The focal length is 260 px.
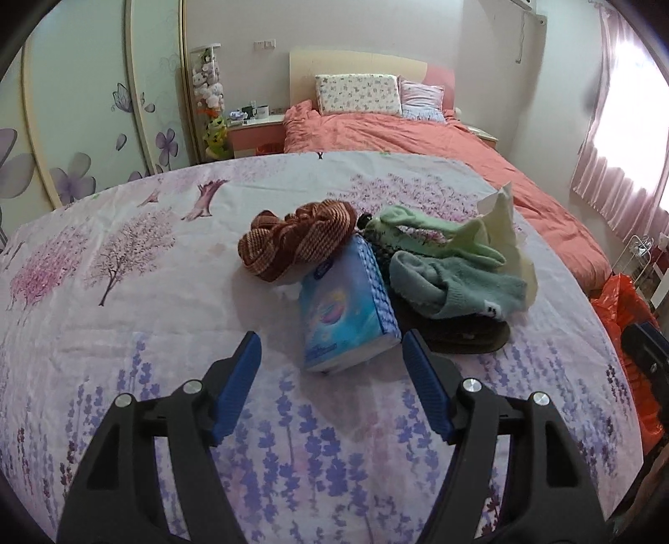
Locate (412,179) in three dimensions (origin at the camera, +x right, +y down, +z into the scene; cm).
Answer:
(11.1, -13.0, 33.0)

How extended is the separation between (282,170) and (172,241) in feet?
0.595

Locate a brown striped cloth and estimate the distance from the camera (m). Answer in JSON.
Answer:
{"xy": [297, 238], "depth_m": 0.155}

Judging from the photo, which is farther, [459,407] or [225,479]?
[225,479]

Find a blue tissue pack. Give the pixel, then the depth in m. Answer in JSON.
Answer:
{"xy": [349, 305], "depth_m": 0.137}

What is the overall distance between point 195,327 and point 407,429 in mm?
153

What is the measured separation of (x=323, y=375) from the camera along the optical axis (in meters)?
0.144

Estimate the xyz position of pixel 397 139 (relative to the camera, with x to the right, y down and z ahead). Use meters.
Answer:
(0.368, -0.760, 1.290)

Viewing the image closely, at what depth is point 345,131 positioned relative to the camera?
4.316 feet

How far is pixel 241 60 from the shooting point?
1.420 meters

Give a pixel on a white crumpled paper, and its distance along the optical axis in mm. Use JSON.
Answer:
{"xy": [512, 226], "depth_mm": 171}

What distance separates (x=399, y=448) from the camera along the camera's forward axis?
114mm

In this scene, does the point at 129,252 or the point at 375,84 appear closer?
the point at 129,252

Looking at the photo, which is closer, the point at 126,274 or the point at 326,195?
the point at 126,274

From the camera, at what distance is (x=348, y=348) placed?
12.4 cm

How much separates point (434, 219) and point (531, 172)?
3064 mm

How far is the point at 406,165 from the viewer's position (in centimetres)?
36.8

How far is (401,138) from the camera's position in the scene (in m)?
1.305

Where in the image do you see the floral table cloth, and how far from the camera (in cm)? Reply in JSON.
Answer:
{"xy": [125, 293], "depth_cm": 17.6}

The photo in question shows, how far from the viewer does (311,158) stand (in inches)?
14.49

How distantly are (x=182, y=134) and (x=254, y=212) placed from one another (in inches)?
78.64
